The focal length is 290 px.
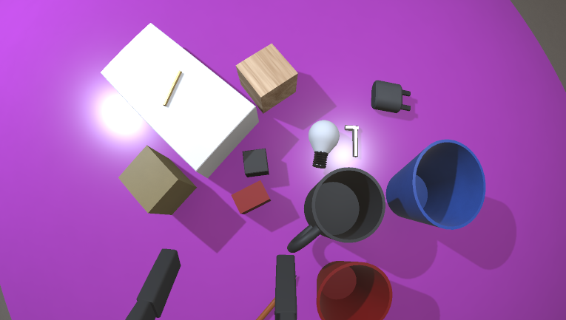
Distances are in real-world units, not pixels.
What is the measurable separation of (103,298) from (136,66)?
314 millimetres

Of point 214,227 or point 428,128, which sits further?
point 428,128

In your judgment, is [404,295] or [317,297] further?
[404,295]

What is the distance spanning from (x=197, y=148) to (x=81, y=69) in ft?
0.945

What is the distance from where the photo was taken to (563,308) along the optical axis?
312mm

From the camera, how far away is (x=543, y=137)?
0.376 meters

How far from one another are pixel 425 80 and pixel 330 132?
18.7 centimetres

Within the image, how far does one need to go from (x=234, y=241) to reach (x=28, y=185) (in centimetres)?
35.9

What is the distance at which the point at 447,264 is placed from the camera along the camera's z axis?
0.337 metres

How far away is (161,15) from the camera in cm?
40.9

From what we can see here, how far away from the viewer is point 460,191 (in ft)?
0.940

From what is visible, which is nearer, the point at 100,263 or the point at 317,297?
the point at 317,297

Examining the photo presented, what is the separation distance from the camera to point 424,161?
31.5 cm

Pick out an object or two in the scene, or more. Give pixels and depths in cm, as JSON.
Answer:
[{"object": "bulb", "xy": [322, 141], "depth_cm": 33.4}, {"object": "cube", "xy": [255, 162], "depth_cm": 33.5}, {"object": "pen", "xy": [262, 316], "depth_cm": 31.7}, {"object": "mug", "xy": [342, 208], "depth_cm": 34.8}, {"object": "block", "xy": [251, 197], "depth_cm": 31.8}, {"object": "cup", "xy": [352, 296], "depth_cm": 31.7}]

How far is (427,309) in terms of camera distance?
0.324 metres

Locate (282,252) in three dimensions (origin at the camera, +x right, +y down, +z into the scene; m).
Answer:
(-0.001, 0.111, 0.341)

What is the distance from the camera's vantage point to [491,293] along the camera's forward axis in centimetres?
32.6

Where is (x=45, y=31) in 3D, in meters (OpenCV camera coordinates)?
(-0.474, -0.252, 0.410)
